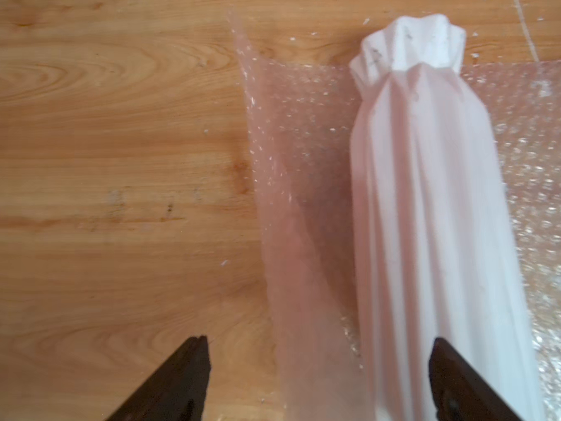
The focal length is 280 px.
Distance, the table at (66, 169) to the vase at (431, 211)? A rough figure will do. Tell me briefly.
Around 27 cm, point to point.
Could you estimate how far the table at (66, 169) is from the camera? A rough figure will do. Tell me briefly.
Around 25 cm.
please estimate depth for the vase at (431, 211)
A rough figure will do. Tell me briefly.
Somewhere near 11 cm.
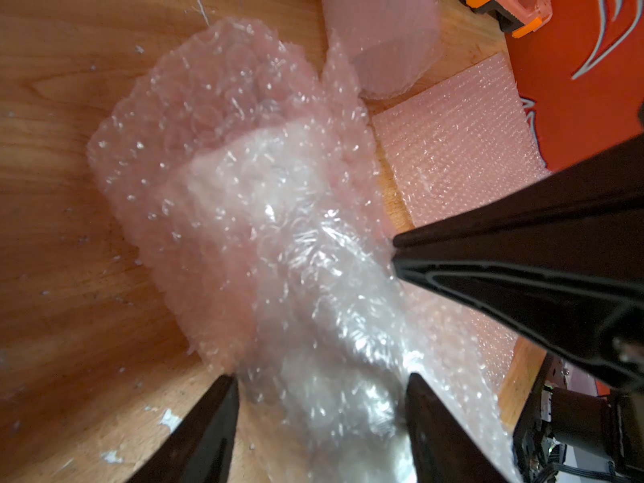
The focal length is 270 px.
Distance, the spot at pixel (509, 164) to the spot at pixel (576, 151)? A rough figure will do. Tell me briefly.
Around 24 cm, point to point.
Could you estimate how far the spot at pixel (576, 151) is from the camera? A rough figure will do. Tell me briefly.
Around 51 cm.
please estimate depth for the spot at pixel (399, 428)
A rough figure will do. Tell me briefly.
Somewhere near 10 cm.
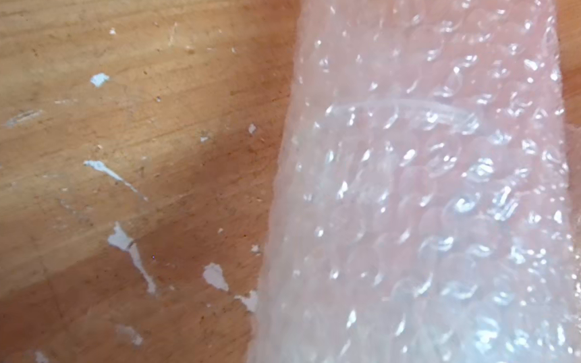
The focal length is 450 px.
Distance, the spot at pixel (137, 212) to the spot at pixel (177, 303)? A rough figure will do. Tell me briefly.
Around 3 cm, point to point.
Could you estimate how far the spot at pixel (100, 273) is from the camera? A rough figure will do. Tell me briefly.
Around 14 cm.
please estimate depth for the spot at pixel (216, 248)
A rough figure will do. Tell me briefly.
Somewhere near 15 cm.
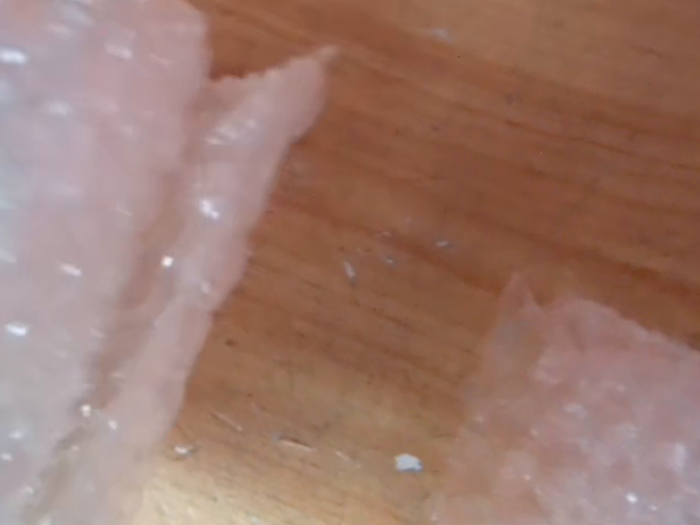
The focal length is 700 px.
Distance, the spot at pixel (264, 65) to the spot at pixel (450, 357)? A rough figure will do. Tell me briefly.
Around 6 cm, point to point.
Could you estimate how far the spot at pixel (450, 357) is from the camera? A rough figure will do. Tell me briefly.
Around 15 cm.
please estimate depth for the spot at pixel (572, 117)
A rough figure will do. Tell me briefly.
Somewhere near 15 cm.
